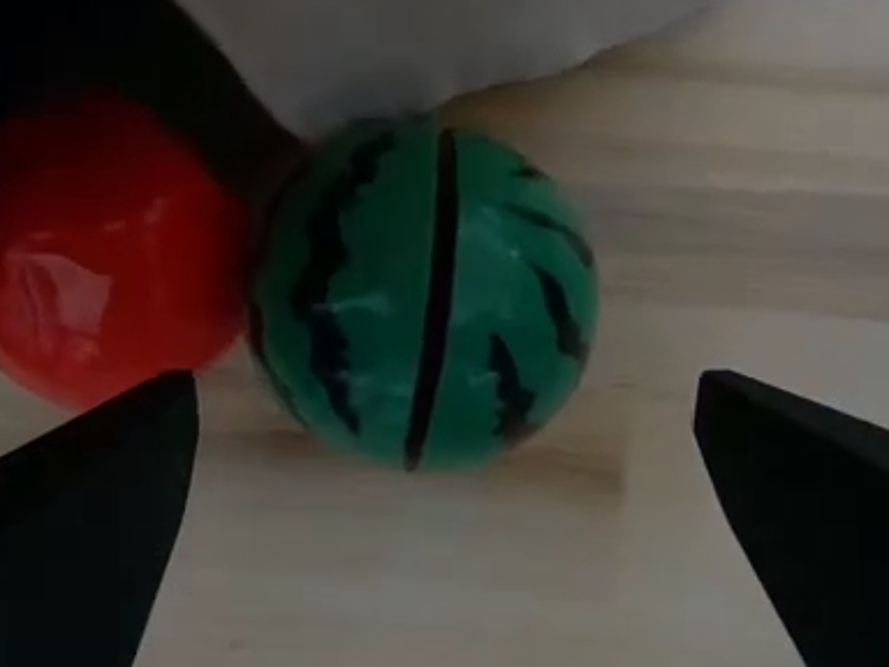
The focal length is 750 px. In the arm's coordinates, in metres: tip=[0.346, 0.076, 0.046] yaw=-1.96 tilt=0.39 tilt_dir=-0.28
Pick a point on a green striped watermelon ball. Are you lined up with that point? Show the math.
Green striped watermelon ball: at (420, 295)
Spot straight below the gripper: (451, 413)
Gap right in the picture ≈ -0.005 m
Gap up in the picture ≈ 0.017 m
Picture right, in the arm's axes = (cos(yaw), sin(yaw)) = (cos(-1.96), sin(-1.96)) = (-0.379, -0.925)
Picture up, in the arm's axes = (-sin(yaw), cos(yaw)) = (0.925, -0.379)
Move = gap right * picture right + gap up * picture up = -0.005 * (-0.379, -0.925) + 0.017 * (0.925, -0.379) = (0.018, -0.002) m
New position = tip + move = (0.346, 0.076) + (0.018, -0.002) = (0.364, 0.074) m
Distance to move = sqrt(0.018^2 + (-0.002)^2) = 0.018 m
Lined up (within 0.02 m)? 0.018 < 0.02, so yes
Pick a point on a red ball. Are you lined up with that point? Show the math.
Red ball: at (89, 239)
Spot straight below the gripper: (451, 413)
Gap right in the picture ≈ -0.055 m
Gap up in the picture ≈ 0.026 m
Picture right, in the arm's axes = (cos(yaw), sin(yaw)) = (cos(-1.96), sin(-1.96)) = (-0.379, -0.925)
Picture up, in the arm's axes = (-sin(yaw), cos(yaw)) = (0.925, -0.379)
Move = gap right * picture right + gap up * picture up = -0.055 * (-0.379, -0.925) + 0.026 * (0.925, -0.379) = (0.045, 0.041) m
New position = tip + move = (0.346, 0.076) + (0.045, 0.041) = (0.391, 0.117) m
Distance to move = sqrt(0.045^2 + 0.041^2) = 0.061 m
Lined up (within 0.02 m)? 0.061 >= 0.02, so no
